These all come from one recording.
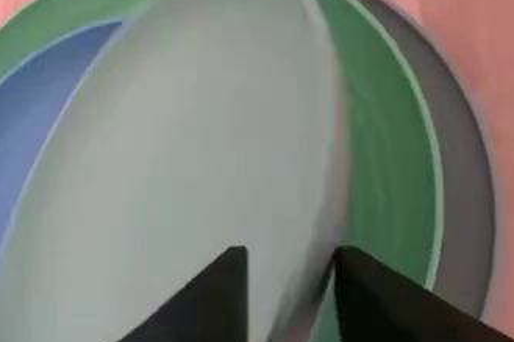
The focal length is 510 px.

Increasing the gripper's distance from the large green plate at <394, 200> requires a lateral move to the left.
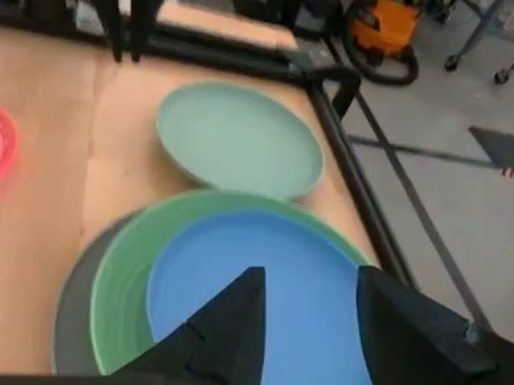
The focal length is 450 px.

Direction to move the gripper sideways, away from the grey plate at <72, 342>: right.
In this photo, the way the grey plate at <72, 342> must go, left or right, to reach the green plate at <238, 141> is right.
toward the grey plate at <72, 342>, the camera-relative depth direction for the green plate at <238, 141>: closer
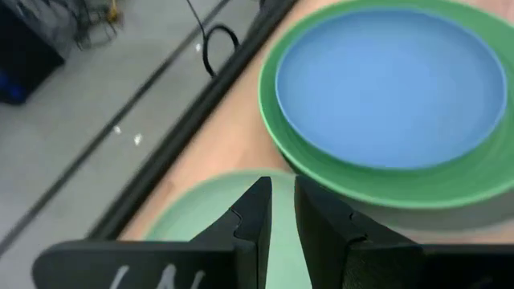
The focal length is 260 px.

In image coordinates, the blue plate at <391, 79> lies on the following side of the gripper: right.
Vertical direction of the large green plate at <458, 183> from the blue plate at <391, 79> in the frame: down
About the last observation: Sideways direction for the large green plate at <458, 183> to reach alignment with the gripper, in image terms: left.
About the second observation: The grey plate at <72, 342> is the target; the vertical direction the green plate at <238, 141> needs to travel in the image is down.
